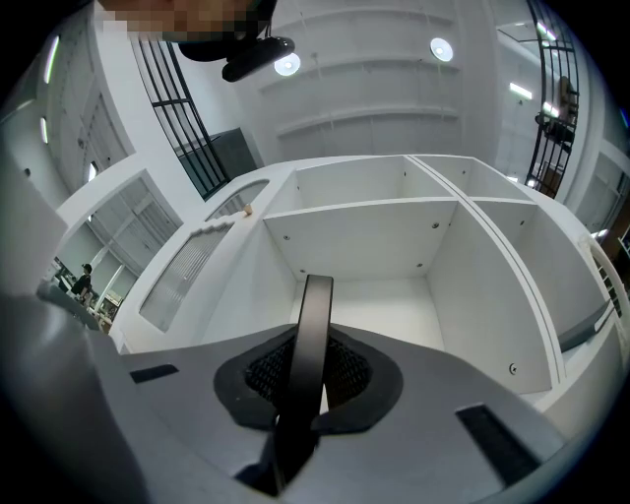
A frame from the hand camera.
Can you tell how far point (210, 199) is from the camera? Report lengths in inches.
Looks like 71 in.
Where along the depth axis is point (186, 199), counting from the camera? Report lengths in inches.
It's 57 in away.
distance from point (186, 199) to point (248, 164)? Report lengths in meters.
It's about 2.39 m.
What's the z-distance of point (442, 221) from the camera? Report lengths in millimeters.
That's 237 mm.
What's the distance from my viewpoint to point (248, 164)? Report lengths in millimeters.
Maybe 3285 mm.
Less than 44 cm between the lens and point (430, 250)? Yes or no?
Yes
